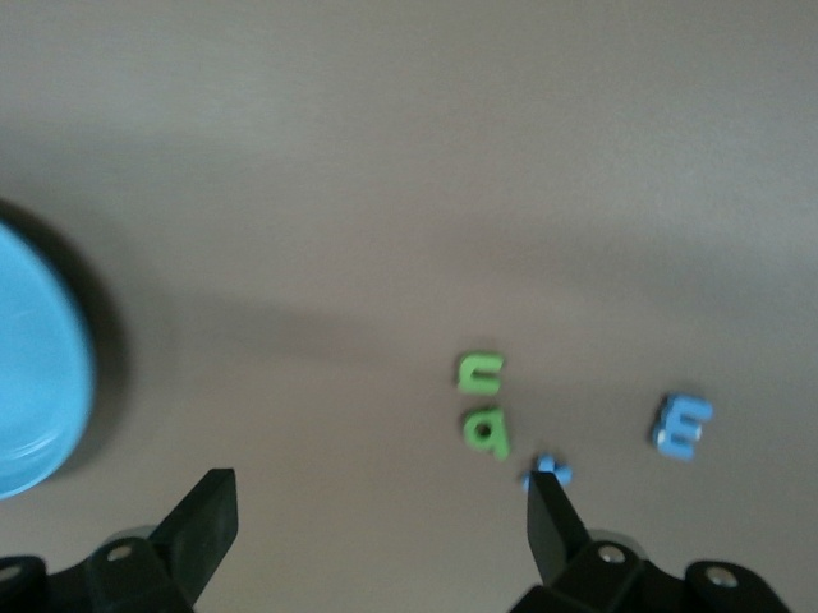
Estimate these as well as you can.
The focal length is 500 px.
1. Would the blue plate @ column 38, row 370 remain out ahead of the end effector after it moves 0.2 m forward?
No
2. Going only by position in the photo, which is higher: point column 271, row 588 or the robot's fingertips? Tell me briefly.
The robot's fingertips are higher in the photo.
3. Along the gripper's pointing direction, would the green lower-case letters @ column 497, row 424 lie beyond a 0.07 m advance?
Yes
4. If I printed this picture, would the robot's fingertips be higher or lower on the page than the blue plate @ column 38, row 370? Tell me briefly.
In the picture, the robot's fingertips appear lower than the blue plate @ column 38, row 370.
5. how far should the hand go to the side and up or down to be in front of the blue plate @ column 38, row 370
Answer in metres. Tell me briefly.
I'd say 0.224 m left and 0.013 m up.
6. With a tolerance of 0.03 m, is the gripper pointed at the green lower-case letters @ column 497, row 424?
No
